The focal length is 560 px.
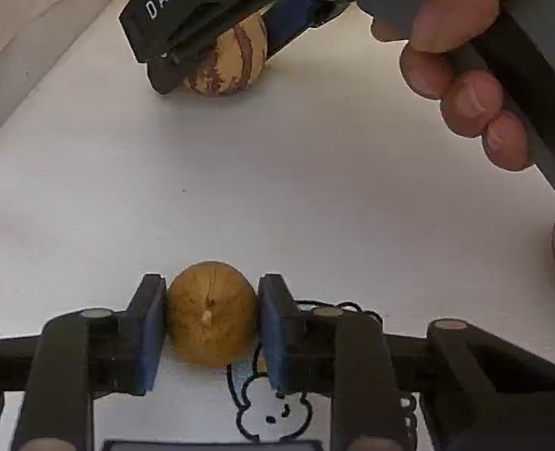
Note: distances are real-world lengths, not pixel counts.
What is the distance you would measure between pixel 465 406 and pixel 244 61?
192mm

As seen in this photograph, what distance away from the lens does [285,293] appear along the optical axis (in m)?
0.132

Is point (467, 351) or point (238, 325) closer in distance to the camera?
point (467, 351)

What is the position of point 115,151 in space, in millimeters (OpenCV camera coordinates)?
(-65, -30, 219)

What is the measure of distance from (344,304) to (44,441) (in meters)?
0.125

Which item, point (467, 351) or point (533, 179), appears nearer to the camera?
point (467, 351)

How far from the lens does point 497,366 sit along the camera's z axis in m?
0.089

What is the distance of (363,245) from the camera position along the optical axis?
0.196 m

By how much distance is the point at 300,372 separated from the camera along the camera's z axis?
10.5cm

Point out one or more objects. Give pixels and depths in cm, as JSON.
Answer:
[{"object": "small brown fruit", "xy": [212, 323], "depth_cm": 14.1}, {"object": "striped fruit", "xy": [233, 62], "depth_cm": 23.3}]

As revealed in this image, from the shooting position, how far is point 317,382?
0.106 meters

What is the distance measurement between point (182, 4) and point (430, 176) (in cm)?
12.6

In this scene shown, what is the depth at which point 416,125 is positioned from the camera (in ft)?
0.818

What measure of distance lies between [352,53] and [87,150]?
0.153 meters

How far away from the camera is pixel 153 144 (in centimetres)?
22.5

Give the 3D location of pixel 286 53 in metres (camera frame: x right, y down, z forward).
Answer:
(0.006, -0.091, 0.286)

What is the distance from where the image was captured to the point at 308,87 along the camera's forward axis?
0.867 ft

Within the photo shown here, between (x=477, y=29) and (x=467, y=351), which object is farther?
(x=477, y=29)
